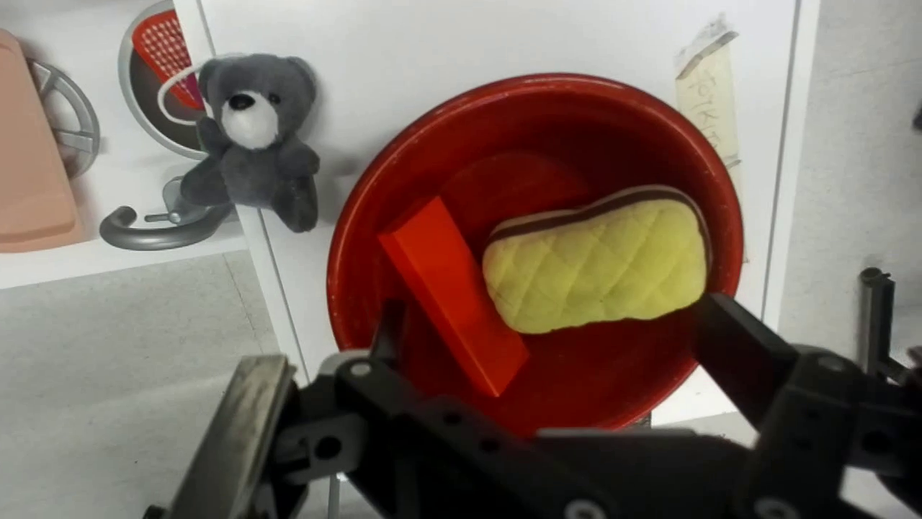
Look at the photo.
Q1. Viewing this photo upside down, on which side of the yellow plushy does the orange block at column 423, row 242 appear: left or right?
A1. right

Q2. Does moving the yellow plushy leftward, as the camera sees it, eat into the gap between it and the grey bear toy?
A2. yes

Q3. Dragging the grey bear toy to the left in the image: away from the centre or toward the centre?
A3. away from the centre

